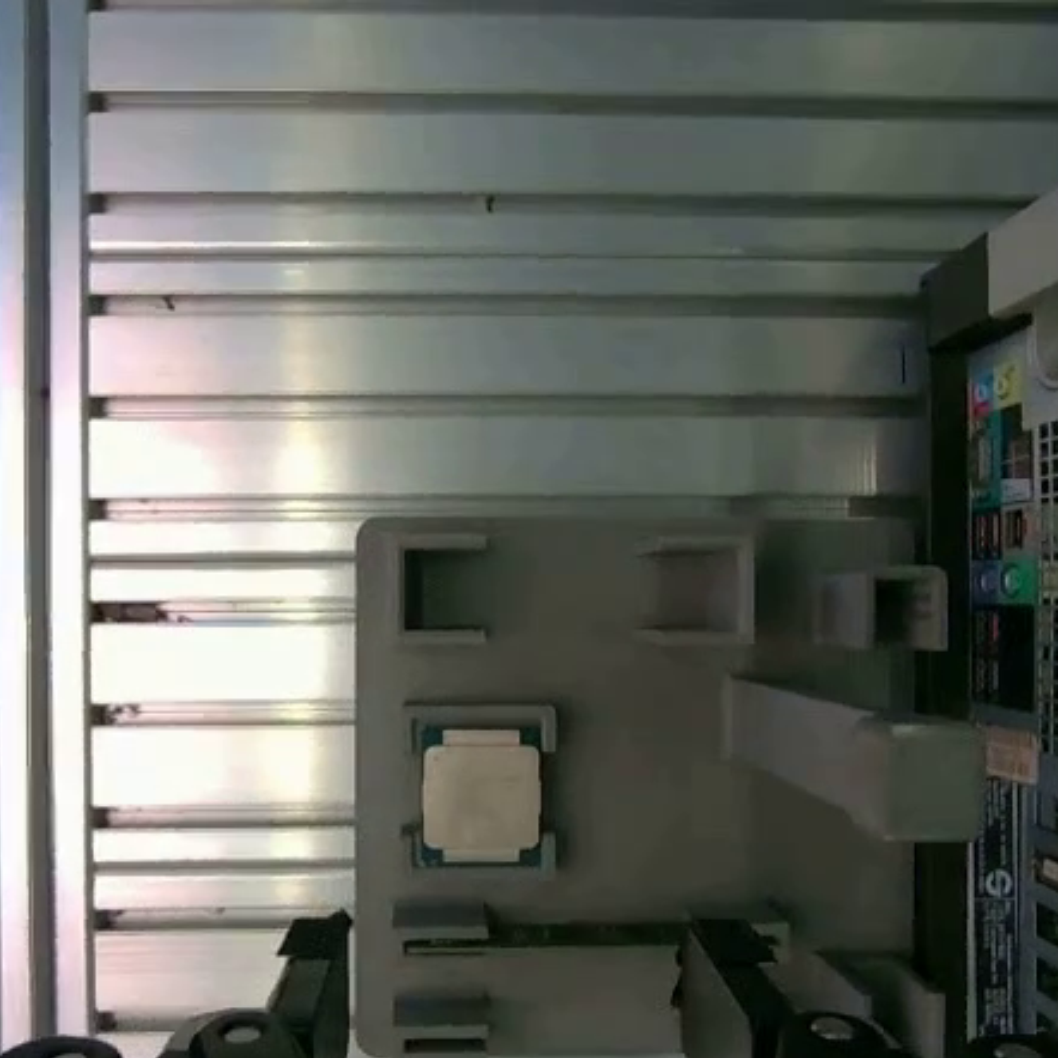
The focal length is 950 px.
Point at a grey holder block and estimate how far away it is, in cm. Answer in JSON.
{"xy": [896, 604], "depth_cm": 34.5}
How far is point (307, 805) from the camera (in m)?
0.366
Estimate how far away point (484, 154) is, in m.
0.368
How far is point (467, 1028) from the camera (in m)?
0.338
